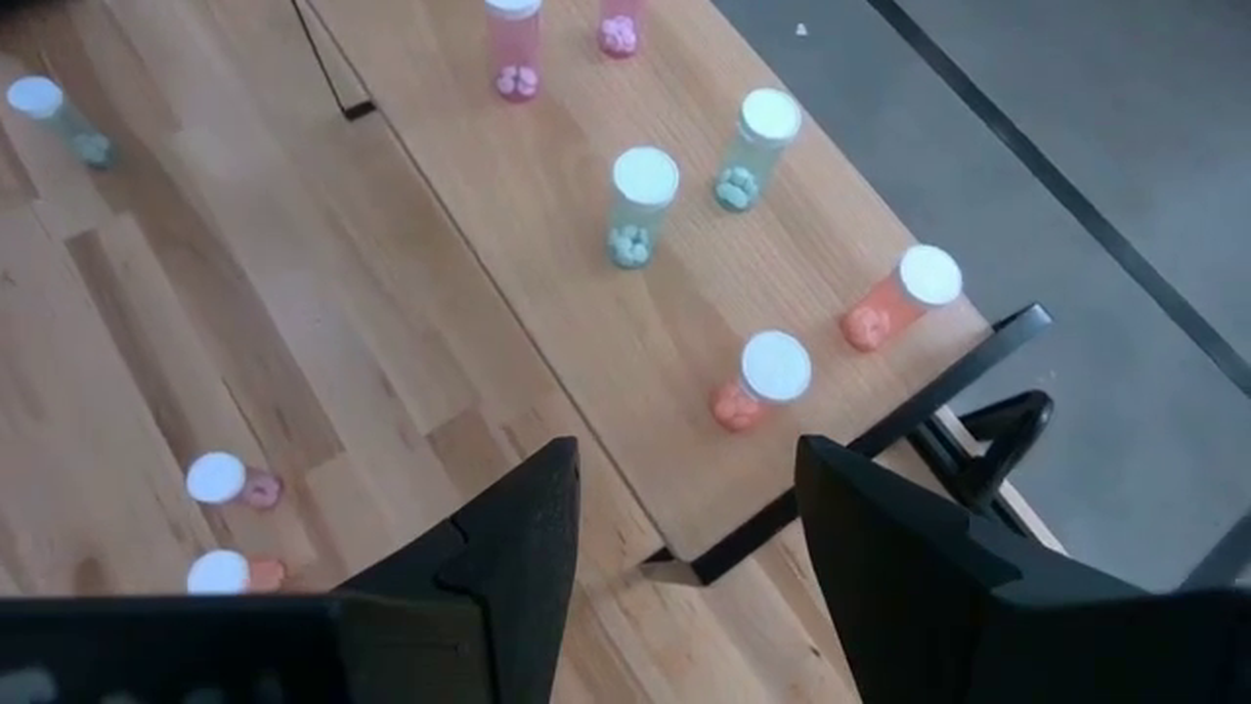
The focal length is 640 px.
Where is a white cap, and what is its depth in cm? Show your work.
Pixel: (775, 354)
Edges: (776, 331), (776, 401)
Size in pixels = 401 - 331 = 70 px
Actual size ~ 2.7 cm
Depth = focal length * actual size / size in pixels = 640 * 2.7 / 70 = 24.7 cm
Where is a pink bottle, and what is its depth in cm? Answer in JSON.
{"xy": [923, 284], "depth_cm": 25.1}
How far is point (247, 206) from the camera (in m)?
0.451
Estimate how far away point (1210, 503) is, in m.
1.399
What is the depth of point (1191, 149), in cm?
173.3
